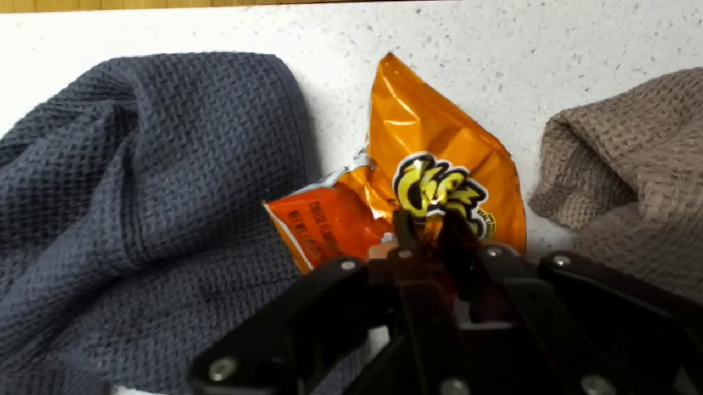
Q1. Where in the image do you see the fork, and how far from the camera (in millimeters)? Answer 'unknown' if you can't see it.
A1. unknown

